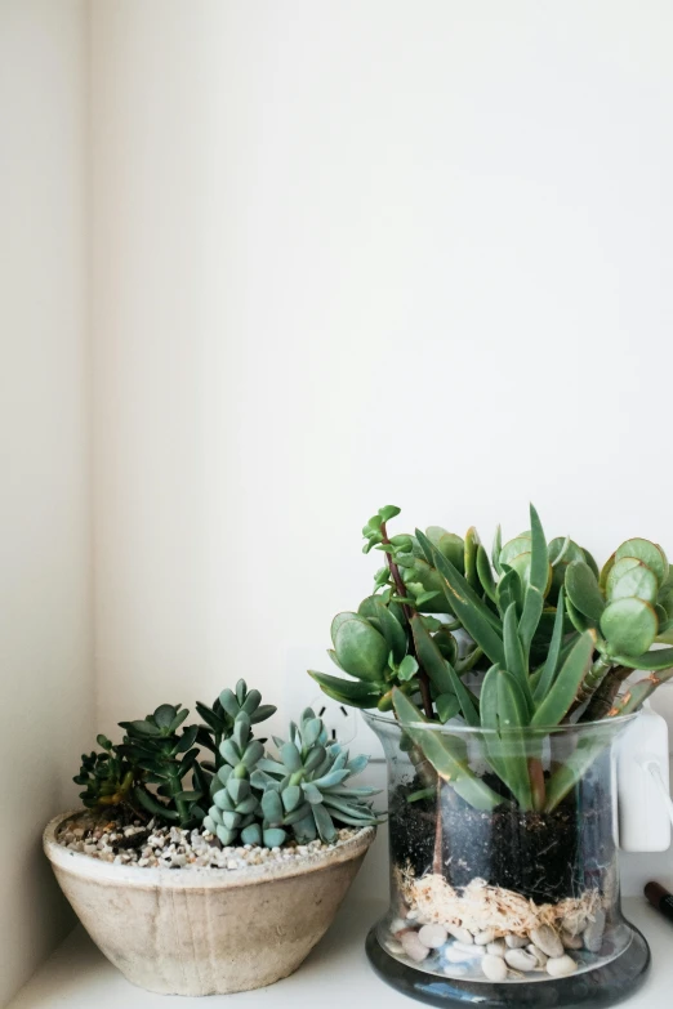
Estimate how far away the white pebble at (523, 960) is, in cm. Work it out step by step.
Edge pixels: (505, 952), (535, 968)
Actual size ≈ 2.3 cm
Size in pixels = √((535 − 505)² + (968 − 952)²) = 34 px
Focal length ≈ 880 px
Depth = focal length × actual size / size in pixels = 880 × 2.3 / 34 = 59.5 cm
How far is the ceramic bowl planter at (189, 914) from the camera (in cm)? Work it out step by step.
Edge pixels: (43, 835), (368, 852)
Actual size ≈ 22.4 cm
Size in pixels = √((368 − 43)² + (852 − 835)²) = 325 px
Depth = focal length × actual size / size in pixels = 880 × 22.4 / 325 = 60.7 cm
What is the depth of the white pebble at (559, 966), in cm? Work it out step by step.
Edge pixels: (545, 966), (577, 966)
Actual size ≈ 2.2 cm
Size in pixels = 577 − 545 = 32 px
Depth = focal length × actual size / size in pixels = 880 × 2.2 / 32 = 60.5 cm
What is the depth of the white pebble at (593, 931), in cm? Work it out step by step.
Edge pixels: (598, 909), (590, 952)
Actual size ≈ 3.0 cm
Size in pixels = √((598 − 590)² + (952 − 909)²) = 44 px
Depth = focal length × actual size / size in pixels = 880 × 3.0 / 44 = 60.0 cm
